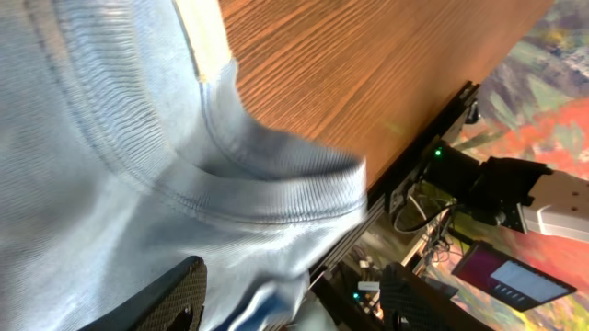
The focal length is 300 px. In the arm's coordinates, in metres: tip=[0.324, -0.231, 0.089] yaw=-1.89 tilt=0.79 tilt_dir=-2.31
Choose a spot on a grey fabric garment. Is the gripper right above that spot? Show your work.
Grey fabric garment: pixel (150, 180)
Going straight down, the gripper lands at: (172, 146)
Gap right in the picture ~ -0.015 m
Gap up in the picture ~ -0.012 m
Picture right, in the arm's axes = (cos(yaw), sin(yaw)) = (cos(-1.89), sin(-1.89)) = (-0.314, -0.949)
Picture up, in the arm's axes = (-sin(yaw), cos(yaw)) = (0.949, -0.314)
Move = gap right * picture right + gap up * picture up = -0.015 * (-0.314, -0.949) + (-0.012) * (0.949, -0.314) = (-0.007, 0.018) m
Goal = tip + move = (0.324, -0.231) + (-0.007, 0.018) = (0.317, -0.213) m
Length of the move = sqrt((-0.007)**2 + 0.018**2) = 0.019 m
Lined up (within 0.02 m)? 0.019 < 0.02, so yes
